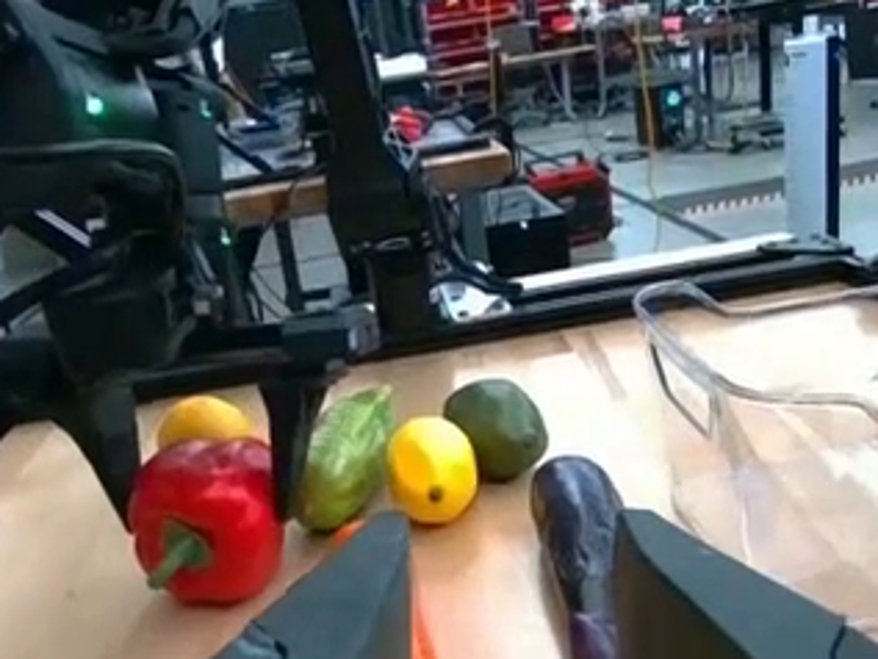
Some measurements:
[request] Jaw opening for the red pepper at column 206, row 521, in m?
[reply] 0.070 metres
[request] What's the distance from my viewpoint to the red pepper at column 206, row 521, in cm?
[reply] 41.7 centimetres
